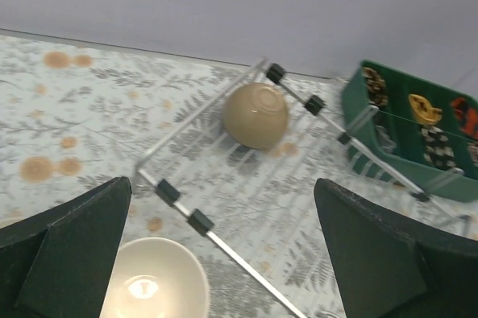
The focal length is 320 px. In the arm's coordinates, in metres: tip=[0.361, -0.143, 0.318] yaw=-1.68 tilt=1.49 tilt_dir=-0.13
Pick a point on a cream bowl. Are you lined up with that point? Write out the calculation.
Cream bowl: pixel (159, 290)
Spot straight below the gripper: (153, 289)
Gap right in the picture ≈ 0.006 m
Gap up in the picture ≈ -0.001 m
Picture right, in the arm's axes = (cos(yaw), sin(yaw)) = (cos(-1.68), sin(-1.68)) = (-0.109, -0.994)
Picture up, in the arm's axes = (-sin(yaw), cos(yaw)) = (0.994, -0.109)
Move = gap right × picture right + gap up × picture up = 0.006 × (-0.109, -0.994) + (-0.001) × (0.994, -0.109) = (-0.002, -0.006) m
New position = tip + move = (0.361, -0.143) + (-0.002, -0.006) = (0.359, -0.149) m
Distance to move = √((-0.002)² + (-0.006)²) = 0.006 m
Lined up (within 0.02 m)? 0.006 < 0.02, so yes
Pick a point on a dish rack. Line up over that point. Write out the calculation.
Dish rack: pixel (257, 204)
Spot straight below the gripper: (153, 289)
Gap right in the picture ≈ 0.145 m
Gap up in the picture ≈ 0.138 m
Picture right, in the arm's axes = (cos(yaw), sin(yaw)) = (cos(-1.68), sin(-1.68)) = (-0.109, -0.994)
Picture up, in the arm's axes = (-sin(yaw), cos(yaw)) = (0.994, -0.109)
Move = gap right × picture right + gap up × picture up = 0.145 × (-0.109, -0.994) + 0.138 × (0.994, -0.109) = (0.121, -0.159) m
New position = tip + move = (0.361, -0.143) + (0.121, -0.159) = (0.482, -0.302) m
Distance to move = √(0.121² + (-0.159)²) = 0.200 m
Already lined up (within 0.02 m)? 0.200 ≥ 0.02, so no
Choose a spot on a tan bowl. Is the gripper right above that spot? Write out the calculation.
Tan bowl: pixel (255, 113)
Spot straight below the gripper: (153, 289)
Gap right in the picture ≈ 0.106 m
Gap up in the picture ≈ 0.232 m
Picture right, in the arm's axes = (cos(yaw), sin(yaw)) = (cos(-1.68), sin(-1.68)) = (-0.109, -0.994)
Picture up, in the arm's axes = (-sin(yaw), cos(yaw)) = (0.994, -0.109)
Move = gap right × picture right + gap up × picture up = 0.106 × (-0.109, -0.994) + 0.232 × (0.994, -0.109) = (0.219, -0.131) m
New position = tip + move = (0.361, -0.143) + (0.219, -0.131) = (0.580, -0.274) m
Distance to move = √(0.219² + (-0.131)²) = 0.255 m
Lined up (within 0.02 m)? 0.255 ≥ 0.02, so no
